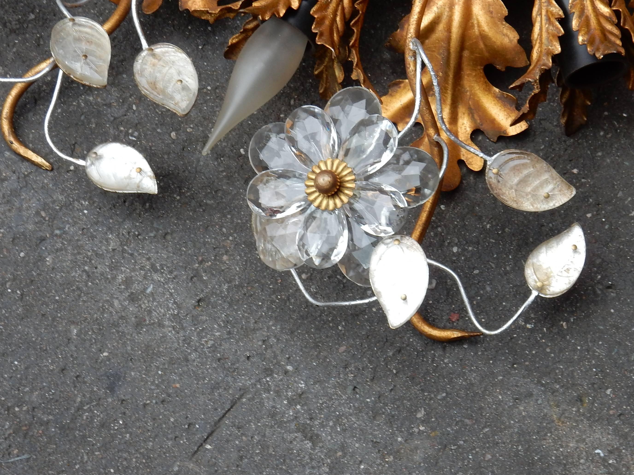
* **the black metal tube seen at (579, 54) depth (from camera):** 53.3 cm
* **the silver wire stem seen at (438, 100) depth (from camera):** 51.0 cm
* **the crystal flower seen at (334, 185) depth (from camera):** 48.9 cm
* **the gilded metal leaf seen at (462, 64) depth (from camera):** 57.4 cm
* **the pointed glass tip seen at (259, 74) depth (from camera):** 54.1 cm
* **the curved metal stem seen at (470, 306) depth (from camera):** 59.0 cm
